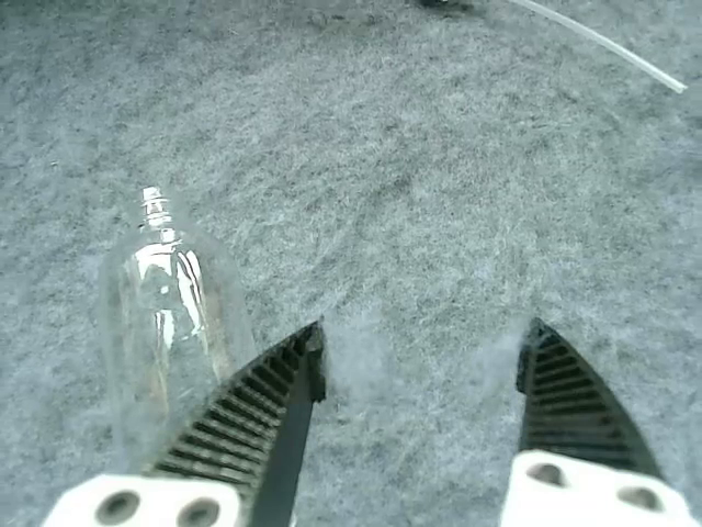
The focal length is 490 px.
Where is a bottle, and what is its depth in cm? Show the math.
Pixel: (173, 317)
Endpoints: (103, 333), (248, 318)
Apparent size = sqrt((248 - 103)^2 + (333 - 318)^2) = 146 px
Actual size: about 5.1 cm
Depth = focal length * actual size / apparent size = 490 * 5.1 / 146 = 17.1 cm
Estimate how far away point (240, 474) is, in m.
0.082
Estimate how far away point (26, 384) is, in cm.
16.9
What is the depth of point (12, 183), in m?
0.204
